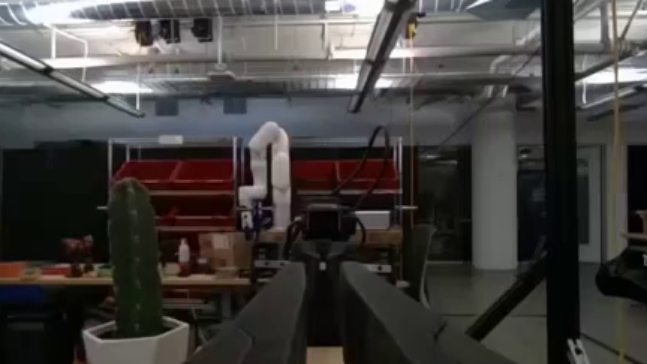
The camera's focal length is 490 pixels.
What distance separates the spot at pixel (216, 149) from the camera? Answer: ~4.1 meters
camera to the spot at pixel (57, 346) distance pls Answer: ~2.5 meters
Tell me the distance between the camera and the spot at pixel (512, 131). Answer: ~5.6 meters
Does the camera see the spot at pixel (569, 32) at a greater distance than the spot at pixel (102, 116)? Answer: No
